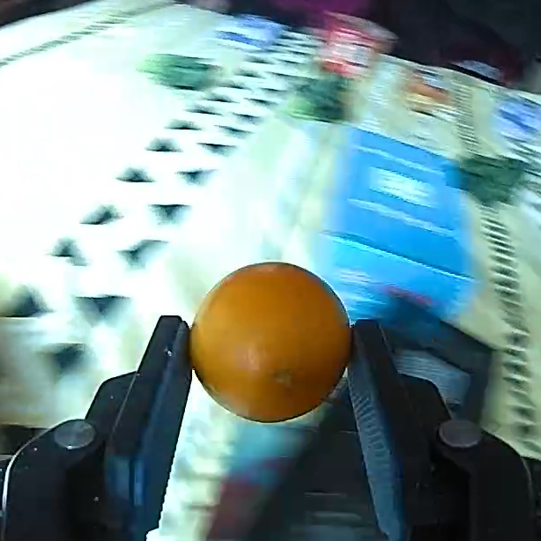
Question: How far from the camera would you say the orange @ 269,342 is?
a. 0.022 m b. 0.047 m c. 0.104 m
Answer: c.

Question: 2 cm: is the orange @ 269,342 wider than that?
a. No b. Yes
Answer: b.

